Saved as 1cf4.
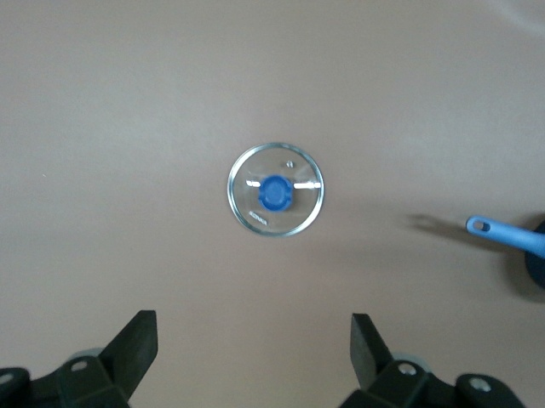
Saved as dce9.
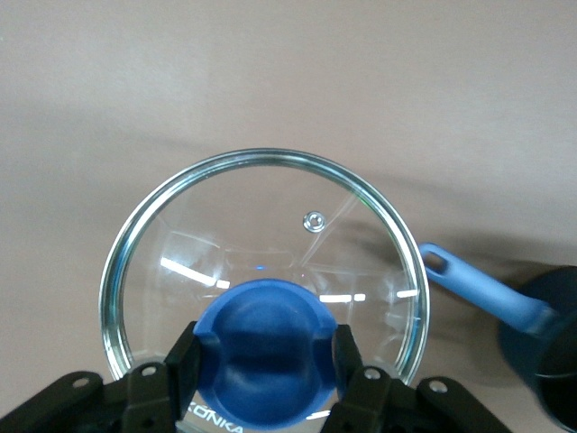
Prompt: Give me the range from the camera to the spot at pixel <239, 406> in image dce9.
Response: 0.134 meters

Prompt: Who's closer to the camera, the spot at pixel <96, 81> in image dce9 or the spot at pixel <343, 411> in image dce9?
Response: The spot at pixel <343, 411> in image dce9

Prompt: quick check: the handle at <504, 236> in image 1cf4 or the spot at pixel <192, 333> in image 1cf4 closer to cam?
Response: The handle at <504, 236> in image 1cf4

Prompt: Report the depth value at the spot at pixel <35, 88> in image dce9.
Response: 0.380 meters

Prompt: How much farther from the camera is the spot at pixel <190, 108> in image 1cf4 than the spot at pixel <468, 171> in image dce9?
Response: 0.196 meters

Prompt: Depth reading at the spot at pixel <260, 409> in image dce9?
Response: 0.135 meters

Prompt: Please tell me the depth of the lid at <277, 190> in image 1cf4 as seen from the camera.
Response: 0.546 meters

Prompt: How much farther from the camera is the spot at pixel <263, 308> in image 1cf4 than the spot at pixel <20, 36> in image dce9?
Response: 0.263 meters

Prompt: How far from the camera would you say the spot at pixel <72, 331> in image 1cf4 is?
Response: 0.638 meters

